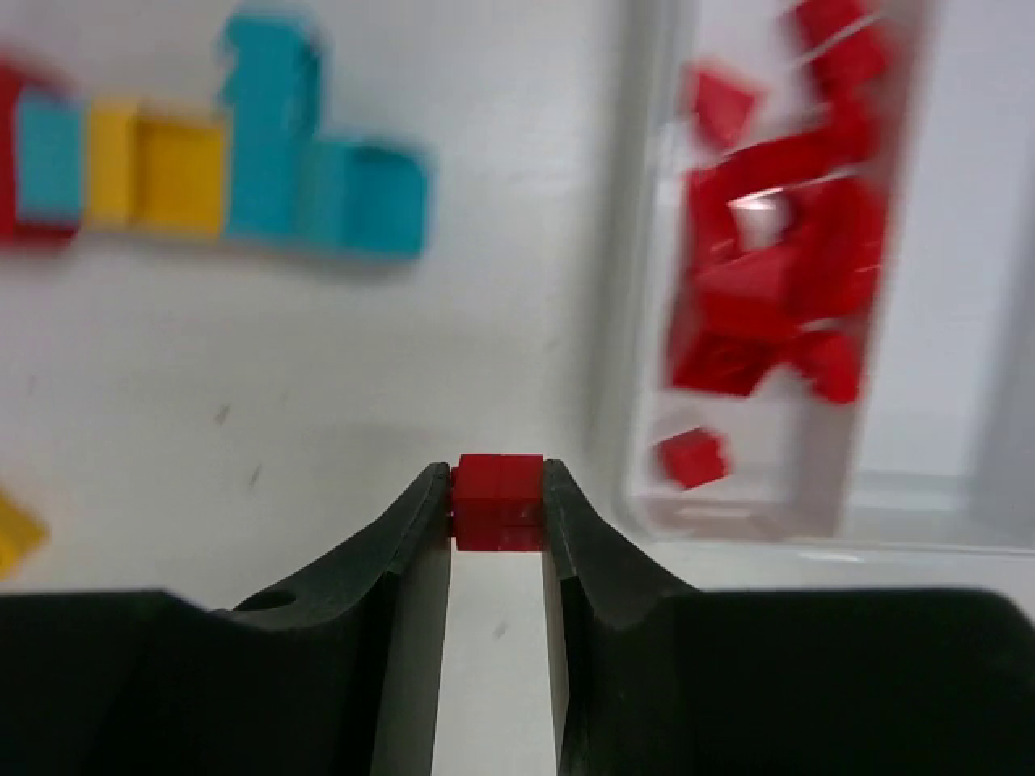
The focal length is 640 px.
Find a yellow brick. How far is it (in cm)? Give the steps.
Location: (114, 170)
Opposite edges: (111, 227), (114, 102)
Size in the image = sqrt((114 - 111)^2 + (227 - 102)^2) = 125 px
Physical size ≈ 3.2 cm
Distance = focal length * physical size / size in the image = 640 * 3.2 / 125 = 16.4 cm
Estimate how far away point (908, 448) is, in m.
0.256
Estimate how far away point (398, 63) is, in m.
0.221
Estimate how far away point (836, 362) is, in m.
0.214
